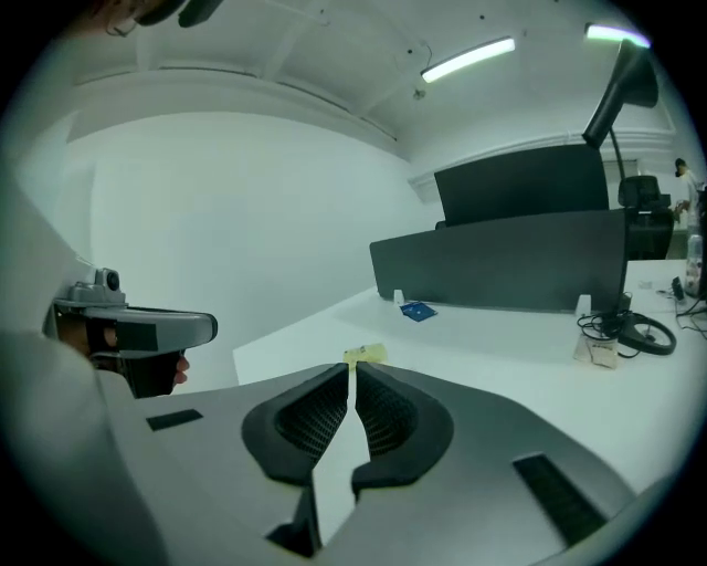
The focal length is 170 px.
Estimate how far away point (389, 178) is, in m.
2.347
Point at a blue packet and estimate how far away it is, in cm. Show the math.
Location: (418, 311)
Opposite edges: (402, 311), (436, 311)
Size in pixels = 436 − 402 = 34 px
Actual size ≈ 10.9 cm
Depth = focal length × actual size / size in pixels = 170 × 10.9 / 34 = 54.5 cm
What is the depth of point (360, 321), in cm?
56.4
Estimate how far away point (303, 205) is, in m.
1.402
